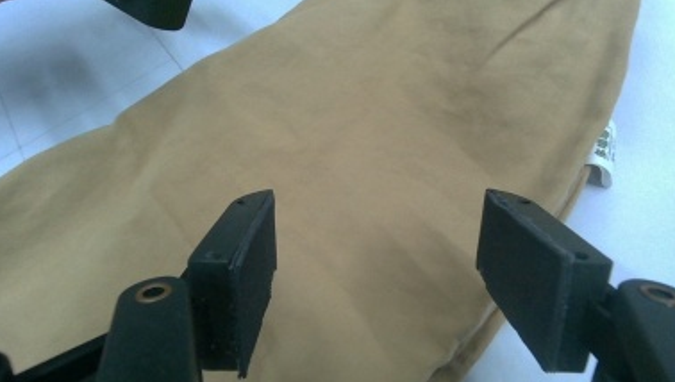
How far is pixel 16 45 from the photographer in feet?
0.83

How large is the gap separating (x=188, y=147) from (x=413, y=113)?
93 mm

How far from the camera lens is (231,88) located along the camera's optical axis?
170 mm

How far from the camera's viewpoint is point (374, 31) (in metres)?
0.17

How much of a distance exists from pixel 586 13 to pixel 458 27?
0.05m

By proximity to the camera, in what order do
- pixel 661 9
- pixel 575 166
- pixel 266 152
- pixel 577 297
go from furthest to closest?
pixel 661 9 > pixel 266 152 > pixel 575 166 > pixel 577 297

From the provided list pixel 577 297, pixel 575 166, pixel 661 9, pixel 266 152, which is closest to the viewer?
pixel 577 297

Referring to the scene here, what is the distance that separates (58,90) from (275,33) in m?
0.14

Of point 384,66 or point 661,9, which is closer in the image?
point 384,66

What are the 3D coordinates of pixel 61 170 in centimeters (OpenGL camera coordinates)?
(-11.4, 0.8, -16.1)

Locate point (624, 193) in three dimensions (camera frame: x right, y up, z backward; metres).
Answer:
(0.110, -0.001, -0.146)

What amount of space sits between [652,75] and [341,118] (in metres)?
0.14

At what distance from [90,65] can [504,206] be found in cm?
24.9

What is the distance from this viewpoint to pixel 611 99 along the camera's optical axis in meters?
0.14

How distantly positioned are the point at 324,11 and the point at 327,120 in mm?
59

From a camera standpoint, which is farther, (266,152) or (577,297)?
(266,152)

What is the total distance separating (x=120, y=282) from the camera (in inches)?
5.10

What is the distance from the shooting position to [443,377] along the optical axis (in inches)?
4.69

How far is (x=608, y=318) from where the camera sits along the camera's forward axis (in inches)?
2.48

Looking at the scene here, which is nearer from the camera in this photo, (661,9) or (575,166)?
(575,166)

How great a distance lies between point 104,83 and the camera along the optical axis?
22.3 cm

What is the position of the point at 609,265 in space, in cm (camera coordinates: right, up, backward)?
(4.7, -1.3, -6.6)

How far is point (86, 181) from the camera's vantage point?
0.16m
